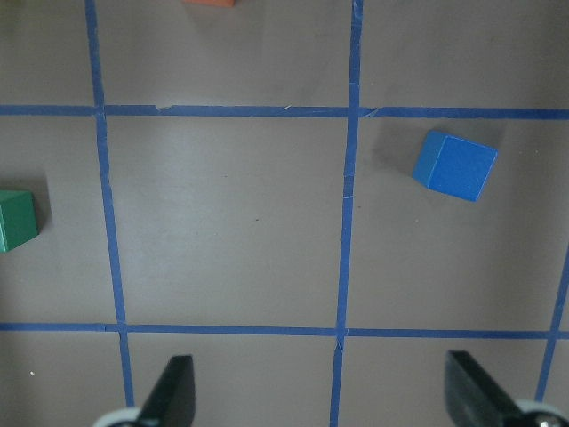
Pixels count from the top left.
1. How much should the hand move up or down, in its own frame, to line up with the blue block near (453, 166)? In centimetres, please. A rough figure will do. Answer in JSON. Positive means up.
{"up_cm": 8}
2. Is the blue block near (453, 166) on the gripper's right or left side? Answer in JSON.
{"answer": "right"}
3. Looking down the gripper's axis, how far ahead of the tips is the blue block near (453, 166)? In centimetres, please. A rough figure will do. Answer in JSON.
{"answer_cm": 21}
